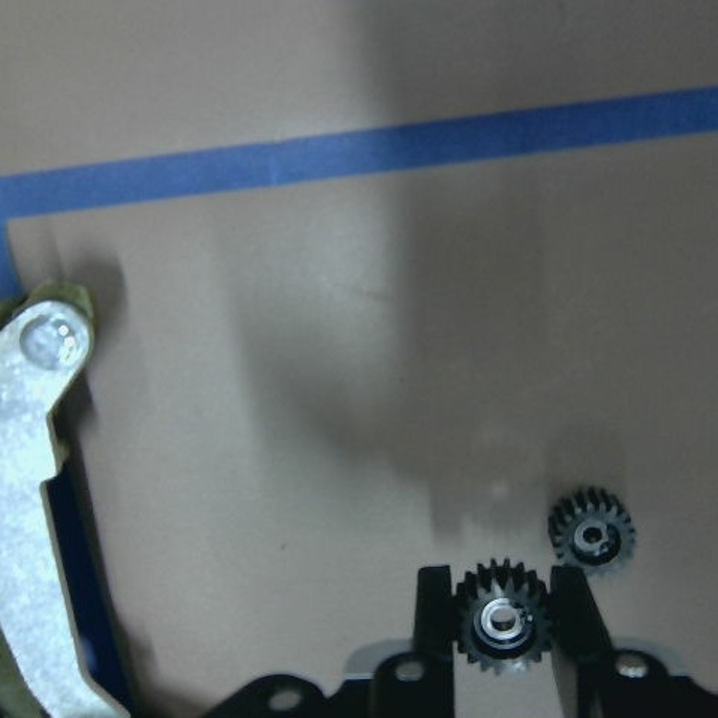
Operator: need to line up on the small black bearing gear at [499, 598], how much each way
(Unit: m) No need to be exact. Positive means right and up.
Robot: [0.00, 0.01]
